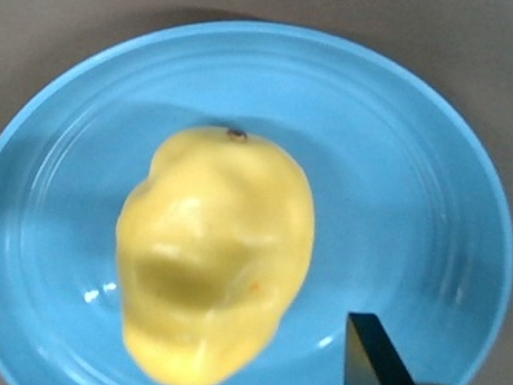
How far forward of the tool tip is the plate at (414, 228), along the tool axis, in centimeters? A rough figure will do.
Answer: 7 centimeters forward.
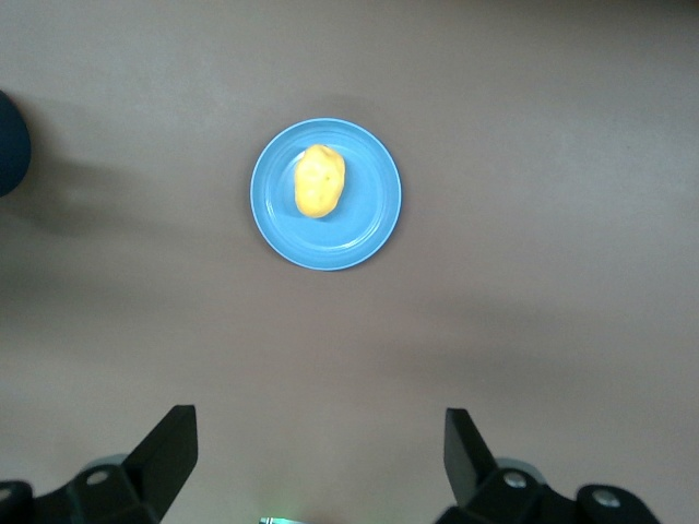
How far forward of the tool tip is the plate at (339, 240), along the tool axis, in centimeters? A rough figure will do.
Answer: 44 centimeters forward.
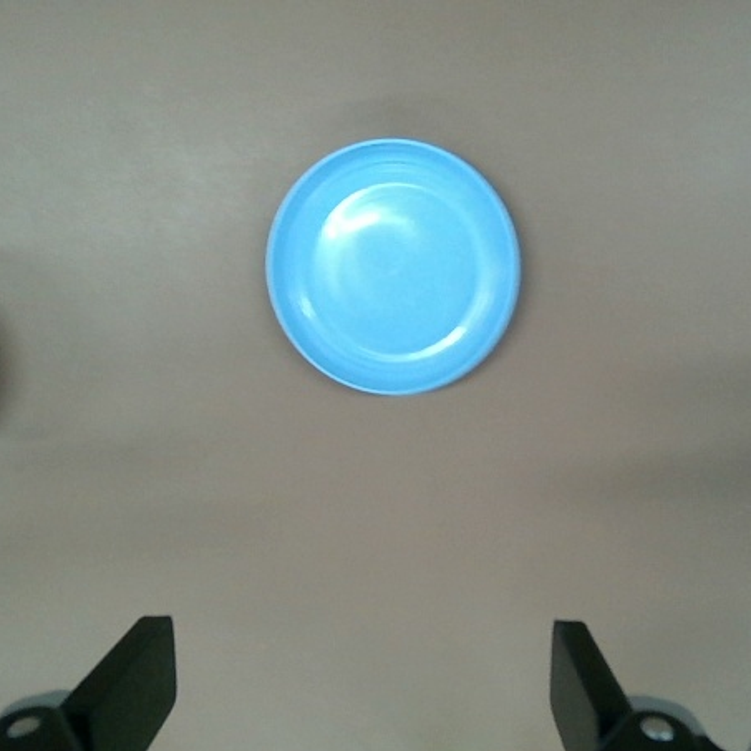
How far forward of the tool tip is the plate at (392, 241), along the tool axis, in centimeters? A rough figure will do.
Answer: 38 centimeters forward.
